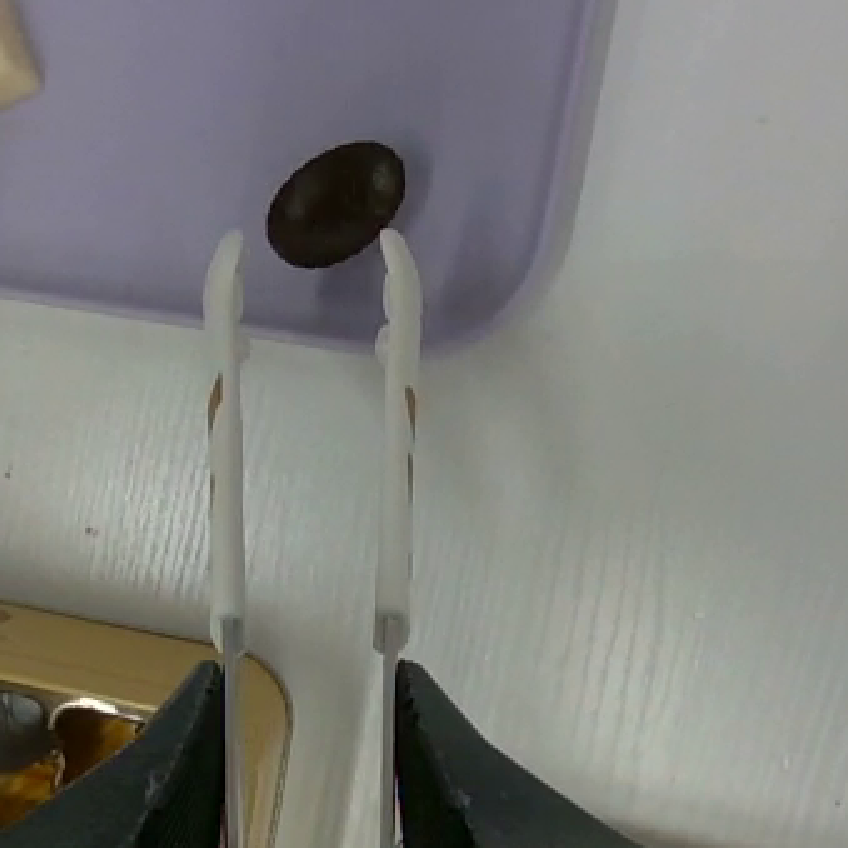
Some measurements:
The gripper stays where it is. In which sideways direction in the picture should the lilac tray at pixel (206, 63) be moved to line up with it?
right
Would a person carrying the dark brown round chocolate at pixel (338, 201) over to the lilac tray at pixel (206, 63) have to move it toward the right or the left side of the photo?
left
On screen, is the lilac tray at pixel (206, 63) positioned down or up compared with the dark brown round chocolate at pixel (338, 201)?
up
